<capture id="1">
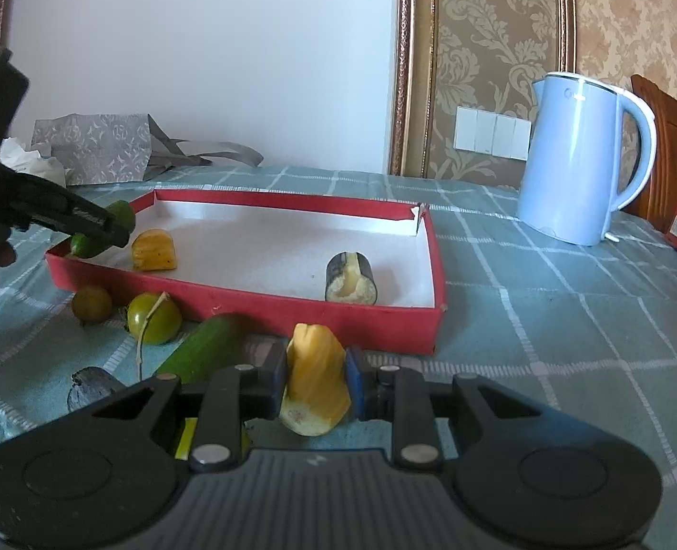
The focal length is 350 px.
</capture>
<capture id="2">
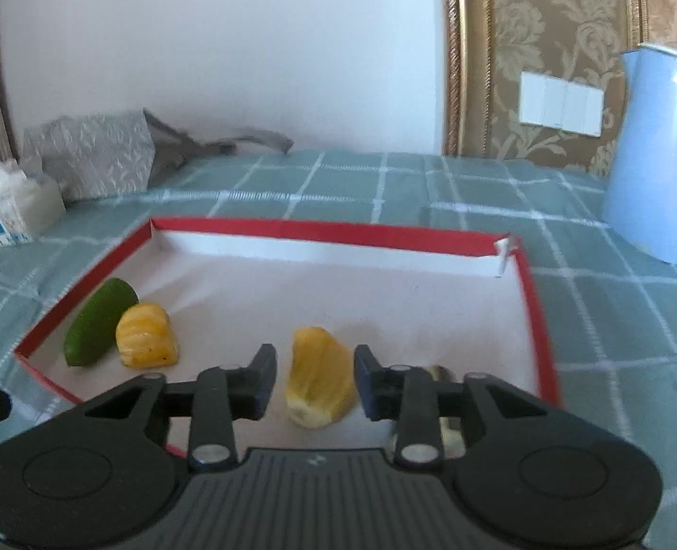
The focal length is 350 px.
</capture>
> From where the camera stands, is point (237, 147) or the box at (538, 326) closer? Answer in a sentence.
From the camera's viewpoint, the closer of point (237, 147) and the box at (538, 326) is the box at (538, 326).
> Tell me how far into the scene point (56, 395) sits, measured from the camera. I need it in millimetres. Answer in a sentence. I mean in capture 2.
Relative to the camera, point (56, 395) sits at a depth of 175 mm.
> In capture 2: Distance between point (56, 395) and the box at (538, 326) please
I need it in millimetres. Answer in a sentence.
Between point (56, 395) and the box at (538, 326), the distance is 308 mm.
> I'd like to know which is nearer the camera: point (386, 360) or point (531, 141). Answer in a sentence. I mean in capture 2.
Of point (386, 360) and point (531, 141), the camera is closer to point (386, 360).
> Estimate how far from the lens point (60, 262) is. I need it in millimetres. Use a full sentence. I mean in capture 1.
The distance from the camera to point (60, 262) comes out to 224 mm.
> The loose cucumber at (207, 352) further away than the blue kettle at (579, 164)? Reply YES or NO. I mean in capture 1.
NO
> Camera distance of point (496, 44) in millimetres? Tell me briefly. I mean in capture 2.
The camera sees point (496, 44) at a depth of 440 mm.
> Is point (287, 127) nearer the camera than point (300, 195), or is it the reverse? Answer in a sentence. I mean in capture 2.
Between point (287, 127) and point (300, 195), the lens is nearest to point (300, 195).
